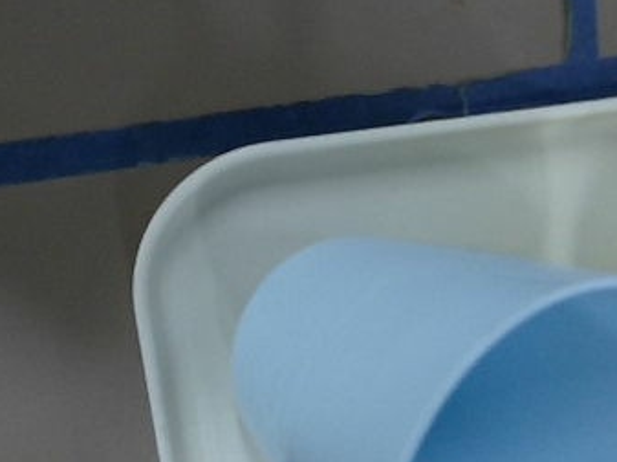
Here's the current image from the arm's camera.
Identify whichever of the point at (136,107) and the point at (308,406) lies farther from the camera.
The point at (136,107)
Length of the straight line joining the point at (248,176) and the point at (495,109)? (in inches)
Around 2.6 in
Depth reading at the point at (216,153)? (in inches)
Around 8.1 in
